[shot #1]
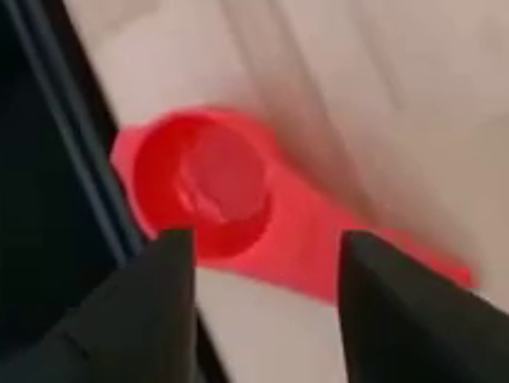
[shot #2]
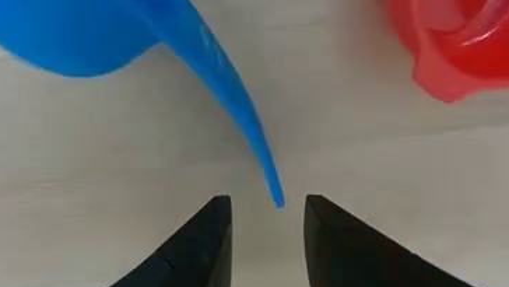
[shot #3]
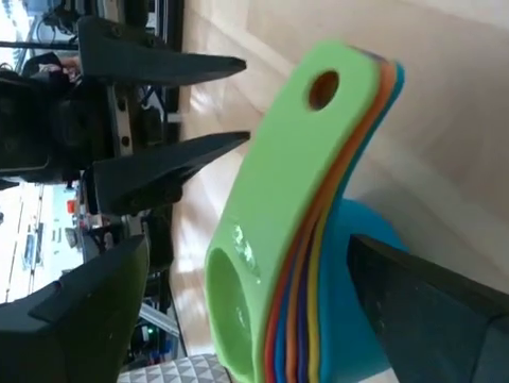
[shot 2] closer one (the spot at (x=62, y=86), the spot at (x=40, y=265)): spot at (x=62, y=86)
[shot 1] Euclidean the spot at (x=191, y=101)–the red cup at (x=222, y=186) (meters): 0.037
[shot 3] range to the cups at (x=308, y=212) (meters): 0.084
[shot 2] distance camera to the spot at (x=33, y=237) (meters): 0.171
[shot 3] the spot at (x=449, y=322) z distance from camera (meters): 0.073
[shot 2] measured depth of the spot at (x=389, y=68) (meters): 0.174
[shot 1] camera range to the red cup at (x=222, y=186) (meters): 0.313
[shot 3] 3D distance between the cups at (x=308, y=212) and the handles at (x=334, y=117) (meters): 0.023
